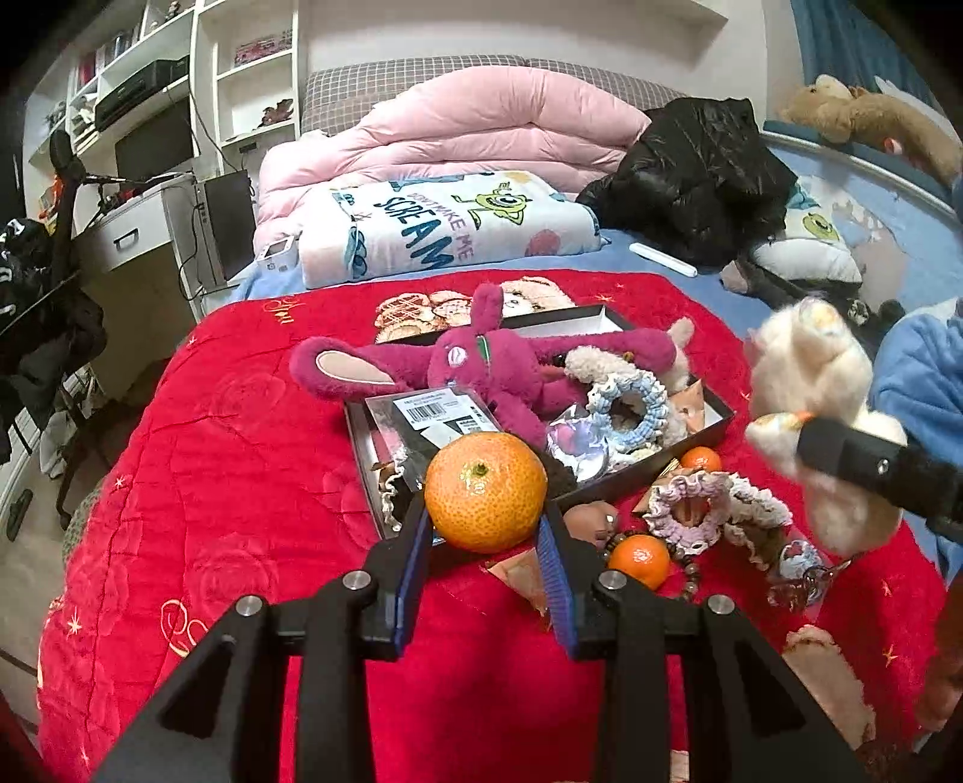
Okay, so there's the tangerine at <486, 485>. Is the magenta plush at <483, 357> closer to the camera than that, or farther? Farther.
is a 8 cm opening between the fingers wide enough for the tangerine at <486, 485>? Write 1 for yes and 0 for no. 1
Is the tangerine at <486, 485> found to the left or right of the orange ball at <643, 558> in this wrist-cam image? Left.
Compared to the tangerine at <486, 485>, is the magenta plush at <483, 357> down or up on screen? Up.
